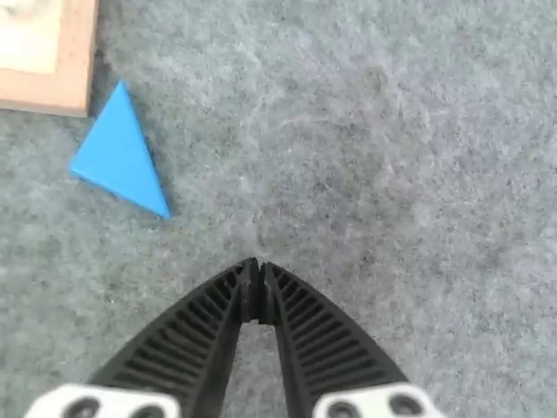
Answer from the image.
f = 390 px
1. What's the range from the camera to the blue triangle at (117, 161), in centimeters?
around 13.0 cm
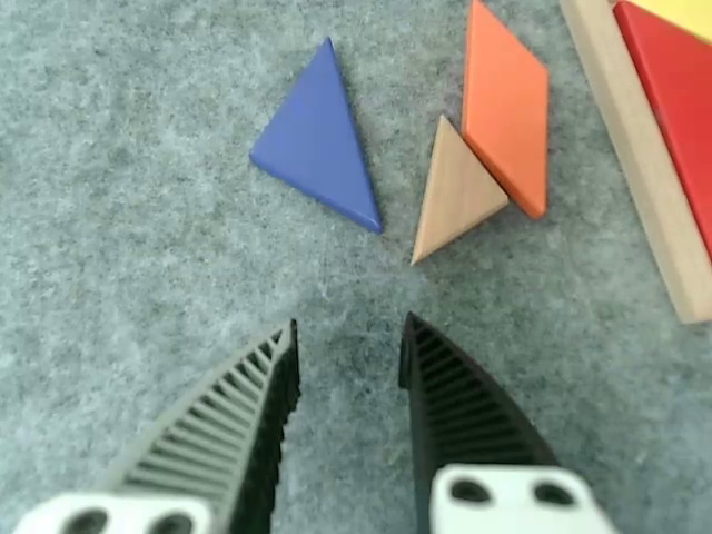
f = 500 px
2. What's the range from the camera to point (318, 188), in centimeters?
around 15.1 cm
